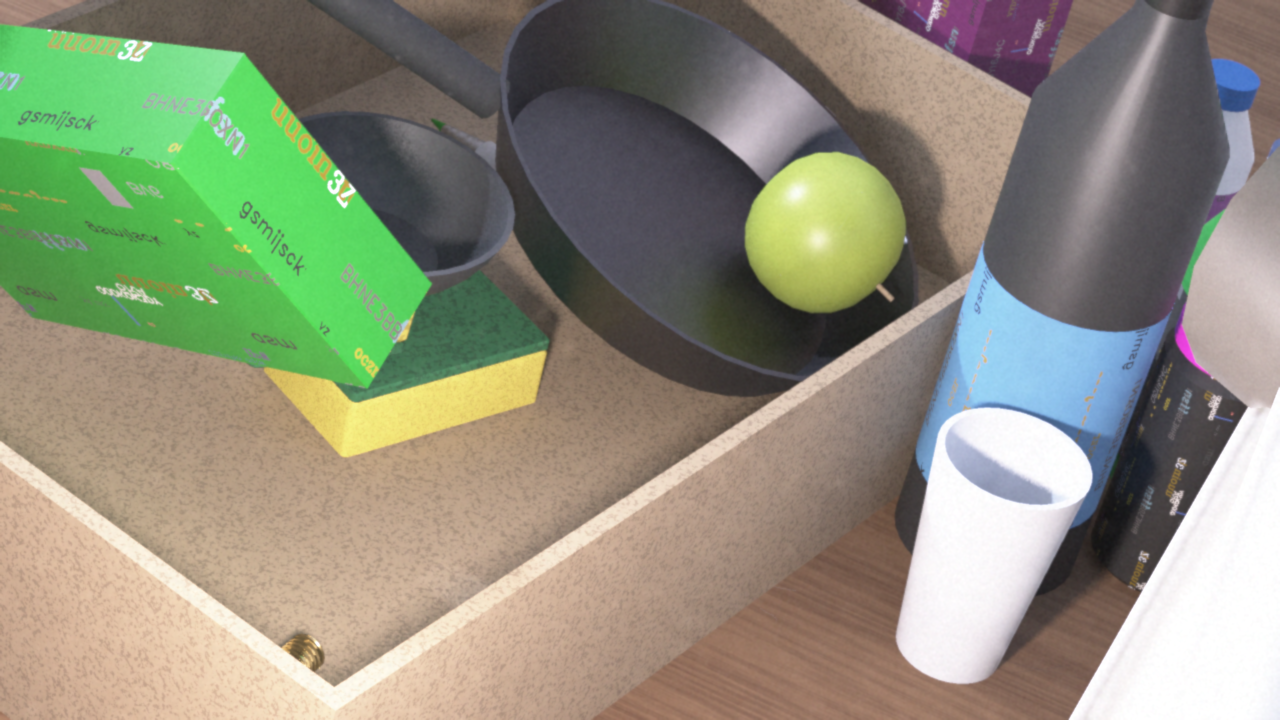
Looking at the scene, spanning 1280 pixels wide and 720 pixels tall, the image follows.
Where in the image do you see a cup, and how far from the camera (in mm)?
(986,538), 1290 mm

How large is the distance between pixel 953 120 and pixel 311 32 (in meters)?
0.334

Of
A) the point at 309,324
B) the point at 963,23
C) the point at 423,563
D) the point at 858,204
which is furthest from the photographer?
the point at 963,23

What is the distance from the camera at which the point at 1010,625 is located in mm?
1332

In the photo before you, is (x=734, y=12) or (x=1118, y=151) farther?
(x=734, y=12)

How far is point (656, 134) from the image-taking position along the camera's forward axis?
1524 mm

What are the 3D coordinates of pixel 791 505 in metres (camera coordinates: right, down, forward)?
(0.067, 0.064, 1.341)

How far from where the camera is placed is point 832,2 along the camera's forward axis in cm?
157.9

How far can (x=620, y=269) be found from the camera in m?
1.438

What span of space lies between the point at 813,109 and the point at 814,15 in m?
0.067

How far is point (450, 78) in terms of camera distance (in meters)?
1.392

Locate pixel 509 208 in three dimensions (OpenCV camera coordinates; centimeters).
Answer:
(-5.9, -6.8, 137.1)

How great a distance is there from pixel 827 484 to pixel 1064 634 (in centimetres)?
13.3

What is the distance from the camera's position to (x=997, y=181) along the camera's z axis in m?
1.556

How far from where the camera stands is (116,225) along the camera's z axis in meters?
1.205

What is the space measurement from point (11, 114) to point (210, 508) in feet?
0.733

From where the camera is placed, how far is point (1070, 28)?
186.0 cm
